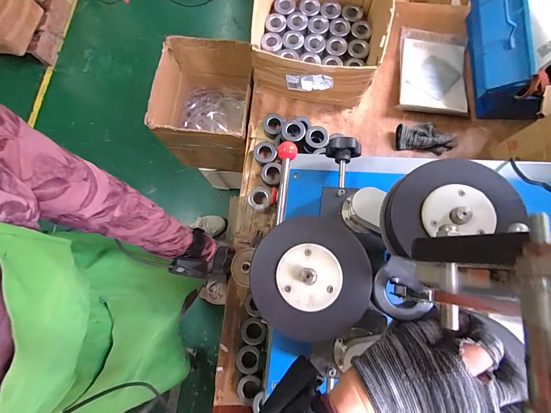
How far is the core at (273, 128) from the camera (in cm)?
77.0
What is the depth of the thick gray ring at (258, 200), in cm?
73.1
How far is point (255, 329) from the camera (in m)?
0.640
